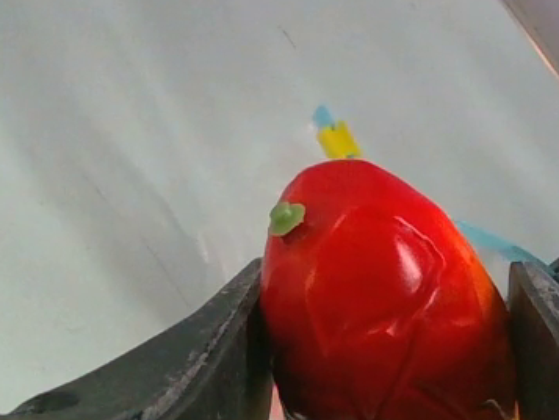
Operator: In terms of depth, which comes first from the camera: the spot at column 540, row 309 or the spot at column 461, row 204?
Robot: spot at column 540, row 309
Operator: How far is the spot at column 265, row 149 to the spot at column 479, row 151 in centimeters? No need to be exact. Number only.
Robot: 20
Operator: What's the distance from my viewpoint to the spot at column 479, row 151 in centimeters? No need to be exact. Number only.
Robot: 59
Operator: Q: distance between the spot at column 50, row 358 and the spot at column 461, row 204 in centimeters? No need to be exact. Number only.
Robot: 33
Operator: Looking at this photo, what's the depth of the spot at column 393, row 224 in centimeters? No need to be exact. Number only.
Robot: 12
Operator: Looking at this photo, would you say the spot at column 50, row 358 is nearer to the camera than the spot at column 462, row 63? (Y/N)
Robot: Y
Operator: how far away is the spot at column 265, row 149 from the camera in this shot
Use centimeters. No need to be exact. Number only.
Robot: 53
Operator: Taking depth into account, what's the distance between the spot at column 462, row 63 and the spot at column 393, row 224 in centimeters? No need to be exact. Number only.
Robot: 55
